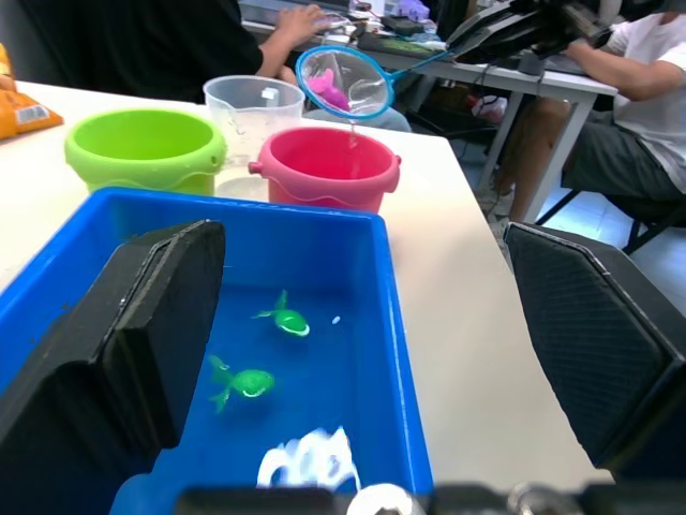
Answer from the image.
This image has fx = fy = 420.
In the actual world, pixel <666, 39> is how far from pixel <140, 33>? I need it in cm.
129.0 centimeters

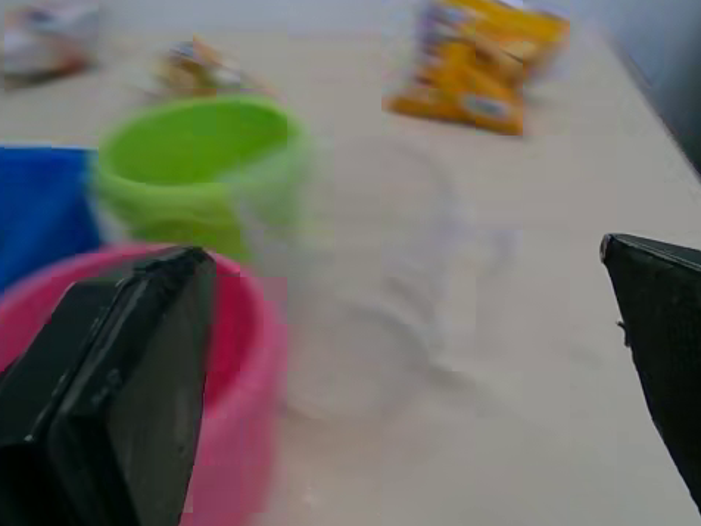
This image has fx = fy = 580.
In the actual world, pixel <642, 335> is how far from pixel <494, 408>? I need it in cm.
20.4 centimeters

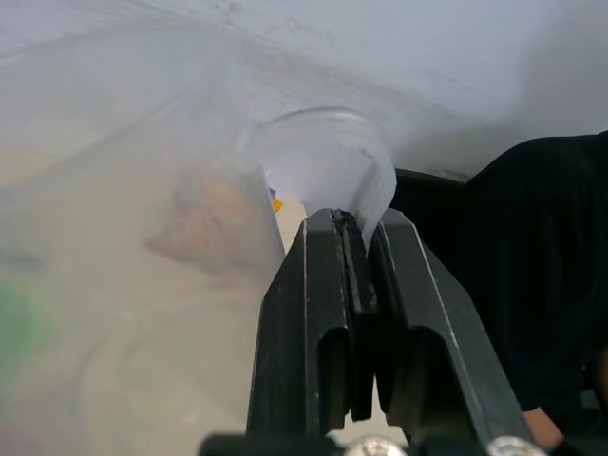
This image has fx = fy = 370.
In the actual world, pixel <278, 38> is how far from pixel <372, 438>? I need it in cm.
52.4 centimeters

